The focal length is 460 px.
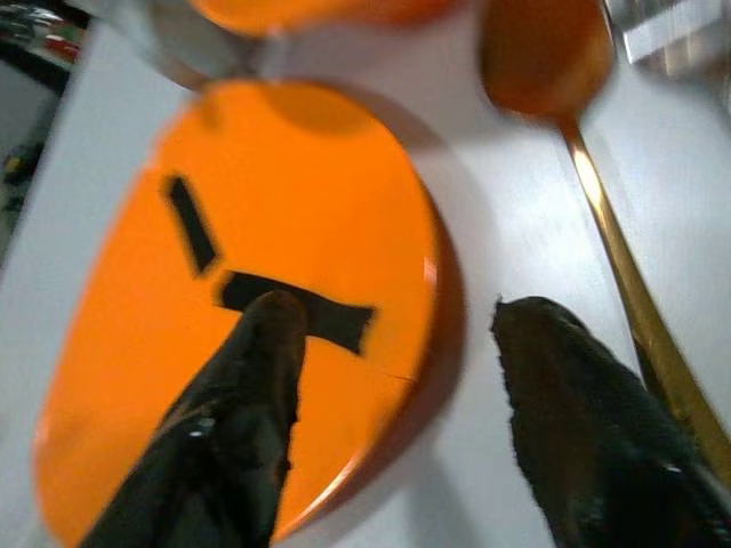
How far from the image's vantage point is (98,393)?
0.25 meters

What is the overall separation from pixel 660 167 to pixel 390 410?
0.11 meters

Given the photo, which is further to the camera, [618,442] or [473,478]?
[473,478]

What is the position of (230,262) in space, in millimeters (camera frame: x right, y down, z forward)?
(-64, -3, 221)

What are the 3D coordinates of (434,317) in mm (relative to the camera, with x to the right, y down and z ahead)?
(23, 16, 151)

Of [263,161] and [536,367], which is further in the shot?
[263,161]

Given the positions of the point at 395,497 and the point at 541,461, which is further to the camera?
the point at 395,497

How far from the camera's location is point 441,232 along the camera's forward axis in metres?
0.17

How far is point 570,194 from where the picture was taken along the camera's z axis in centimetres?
14.5

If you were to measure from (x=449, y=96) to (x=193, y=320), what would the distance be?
0.15 meters

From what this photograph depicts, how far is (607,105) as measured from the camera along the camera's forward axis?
0.472 ft

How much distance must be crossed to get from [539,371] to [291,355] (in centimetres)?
4.5

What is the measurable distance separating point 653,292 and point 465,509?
0.261 feet

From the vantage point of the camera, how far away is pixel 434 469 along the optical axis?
141 millimetres

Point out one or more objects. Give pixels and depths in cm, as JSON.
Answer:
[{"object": "plate", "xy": [264, 264], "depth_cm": 20.6}, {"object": "spoon", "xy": [548, 67], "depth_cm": 15.7}]

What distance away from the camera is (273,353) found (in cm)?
7.8

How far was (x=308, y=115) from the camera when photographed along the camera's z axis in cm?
21.1

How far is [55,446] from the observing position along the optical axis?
24.2 cm
